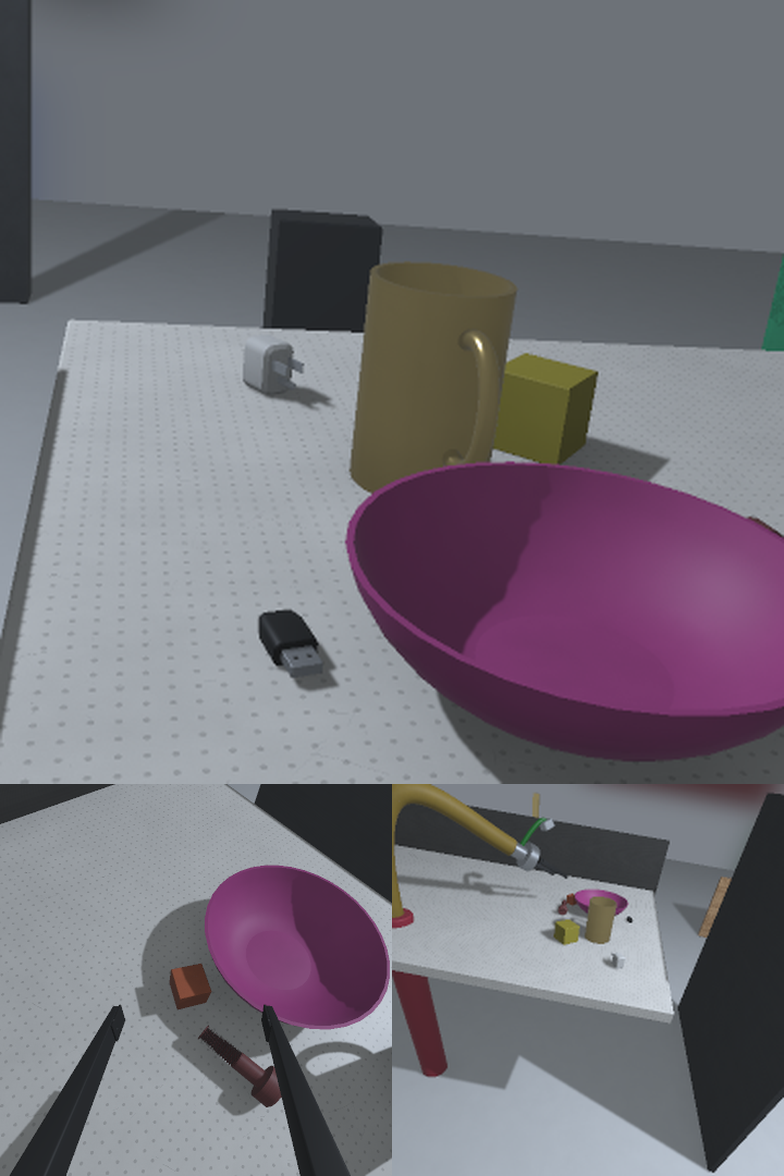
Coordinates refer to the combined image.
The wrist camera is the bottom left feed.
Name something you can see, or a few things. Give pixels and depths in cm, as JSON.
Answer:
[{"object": "bolt", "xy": [246, 1067], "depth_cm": 21.1}, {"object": "bowl", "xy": [296, 946], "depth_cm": 29.7}, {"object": "block", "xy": [189, 986], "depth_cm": 22.8}]

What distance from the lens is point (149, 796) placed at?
1.261 ft

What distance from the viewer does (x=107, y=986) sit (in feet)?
0.815

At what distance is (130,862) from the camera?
0.321 m

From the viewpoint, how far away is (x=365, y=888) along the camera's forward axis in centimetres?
36.5

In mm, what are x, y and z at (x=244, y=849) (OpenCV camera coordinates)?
(69, -184, 364)

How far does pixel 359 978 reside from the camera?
260mm

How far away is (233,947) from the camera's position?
28.0cm

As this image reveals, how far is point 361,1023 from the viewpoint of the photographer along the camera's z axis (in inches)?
10.62

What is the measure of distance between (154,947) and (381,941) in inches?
9.11

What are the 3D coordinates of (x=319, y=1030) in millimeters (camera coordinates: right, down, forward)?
(126, 52, 260)

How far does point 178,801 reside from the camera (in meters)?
0.390

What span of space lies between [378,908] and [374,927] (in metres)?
0.118
